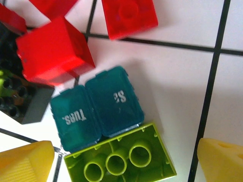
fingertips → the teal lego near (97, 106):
3.1 centimetres
